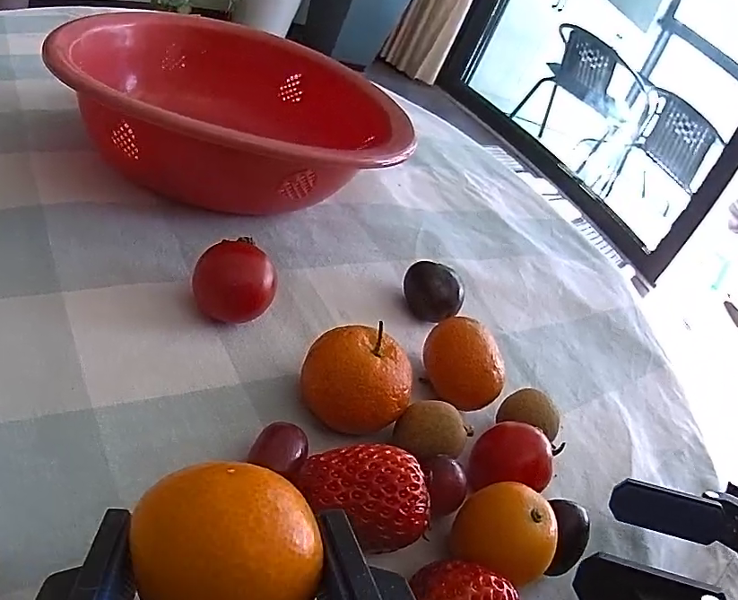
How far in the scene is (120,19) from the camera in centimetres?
28.4

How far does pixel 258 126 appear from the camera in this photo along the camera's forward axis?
34.7 cm

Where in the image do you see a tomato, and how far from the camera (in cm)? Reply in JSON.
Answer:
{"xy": [233, 282], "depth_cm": 19.9}

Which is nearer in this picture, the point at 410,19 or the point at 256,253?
the point at 256,253

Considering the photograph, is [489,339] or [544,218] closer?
[489,339]

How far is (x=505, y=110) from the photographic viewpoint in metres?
2.793

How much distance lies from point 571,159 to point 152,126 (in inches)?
106.35

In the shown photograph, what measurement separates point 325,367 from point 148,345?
0.063 meters

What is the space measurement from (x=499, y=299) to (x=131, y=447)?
0.229 metres

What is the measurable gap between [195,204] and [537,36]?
2.874 metres

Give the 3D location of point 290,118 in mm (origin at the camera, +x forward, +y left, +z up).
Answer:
(352, 47, 120)

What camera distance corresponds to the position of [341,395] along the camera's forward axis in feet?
0.610

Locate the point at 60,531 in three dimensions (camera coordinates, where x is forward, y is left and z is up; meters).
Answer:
(0.123, 0.081, -0.062)

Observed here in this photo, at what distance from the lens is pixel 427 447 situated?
0.613 ft

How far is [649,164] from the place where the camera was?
2294 mm

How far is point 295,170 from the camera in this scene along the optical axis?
9.20 inches

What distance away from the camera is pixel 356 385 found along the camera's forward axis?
186 mm

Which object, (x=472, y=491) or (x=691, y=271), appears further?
(x=691, y=271)

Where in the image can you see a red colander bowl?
(230,117)
